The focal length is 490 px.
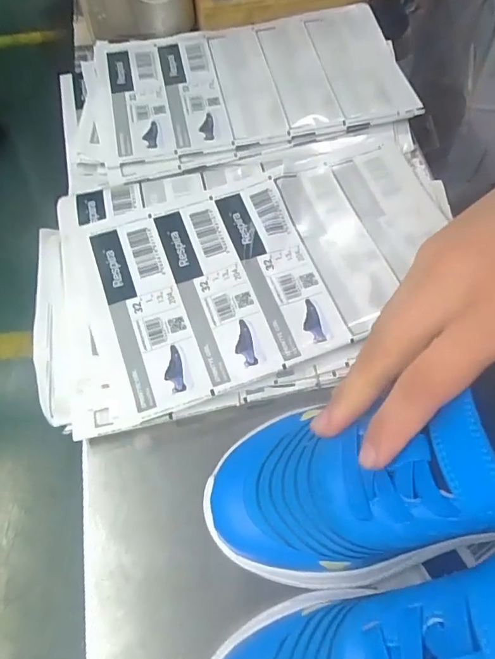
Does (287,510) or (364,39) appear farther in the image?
(364,39)

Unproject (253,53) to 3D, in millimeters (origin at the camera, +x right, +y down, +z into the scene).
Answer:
(5, -227, 401)

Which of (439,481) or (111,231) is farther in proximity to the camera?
(111,231)

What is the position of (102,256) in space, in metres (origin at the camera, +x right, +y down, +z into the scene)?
(-0.093, -0.047, 0.313)

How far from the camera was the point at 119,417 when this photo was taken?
27.0 centimetres

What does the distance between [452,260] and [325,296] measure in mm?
116

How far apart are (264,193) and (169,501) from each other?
0.205m

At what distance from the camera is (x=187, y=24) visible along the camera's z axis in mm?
444

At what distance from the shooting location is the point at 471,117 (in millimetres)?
799

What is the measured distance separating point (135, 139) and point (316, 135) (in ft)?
0.449

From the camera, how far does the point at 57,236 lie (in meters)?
0.334

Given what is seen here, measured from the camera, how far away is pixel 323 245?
31.9cm

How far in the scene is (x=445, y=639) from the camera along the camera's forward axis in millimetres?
166

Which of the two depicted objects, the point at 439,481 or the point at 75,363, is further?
the point at 75,363

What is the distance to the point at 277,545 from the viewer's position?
22.0 cm

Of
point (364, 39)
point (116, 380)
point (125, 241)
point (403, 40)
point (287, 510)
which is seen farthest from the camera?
point (403, 40)

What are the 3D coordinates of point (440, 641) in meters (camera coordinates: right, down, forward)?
(0.066, 0.106, 0.166)

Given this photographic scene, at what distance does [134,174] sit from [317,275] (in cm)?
15.8

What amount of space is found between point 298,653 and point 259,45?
433 millimetres

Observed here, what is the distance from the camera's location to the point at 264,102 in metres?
0.377

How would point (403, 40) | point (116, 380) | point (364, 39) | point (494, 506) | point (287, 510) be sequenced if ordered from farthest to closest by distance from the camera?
point (403, 40) → point (364, 39) → point (116, 380) → point (287, 510) → point (494, 506)

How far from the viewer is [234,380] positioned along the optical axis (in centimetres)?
27.6

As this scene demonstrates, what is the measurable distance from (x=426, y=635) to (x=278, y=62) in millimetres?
404
